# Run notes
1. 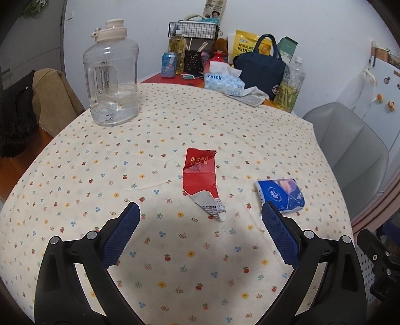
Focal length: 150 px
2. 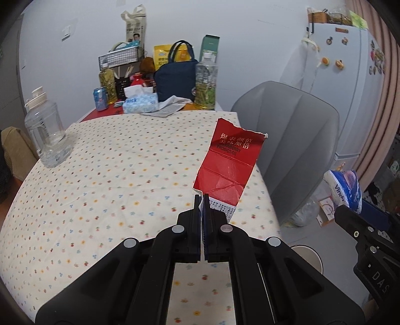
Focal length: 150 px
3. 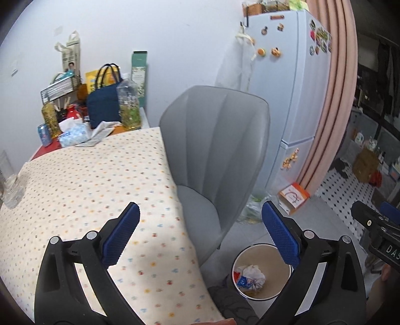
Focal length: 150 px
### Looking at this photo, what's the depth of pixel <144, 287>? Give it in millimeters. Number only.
155

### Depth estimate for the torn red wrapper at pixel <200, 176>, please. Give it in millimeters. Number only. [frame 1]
214

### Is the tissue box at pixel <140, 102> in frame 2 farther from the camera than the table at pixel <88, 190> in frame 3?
yes

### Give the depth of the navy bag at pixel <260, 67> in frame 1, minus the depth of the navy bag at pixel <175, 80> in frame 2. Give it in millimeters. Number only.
-88

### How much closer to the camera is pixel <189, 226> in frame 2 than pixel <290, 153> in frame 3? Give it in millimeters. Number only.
824

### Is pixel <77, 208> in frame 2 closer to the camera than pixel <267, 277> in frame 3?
yes

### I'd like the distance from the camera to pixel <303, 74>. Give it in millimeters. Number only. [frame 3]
582

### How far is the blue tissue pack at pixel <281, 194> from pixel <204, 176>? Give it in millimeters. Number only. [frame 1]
116

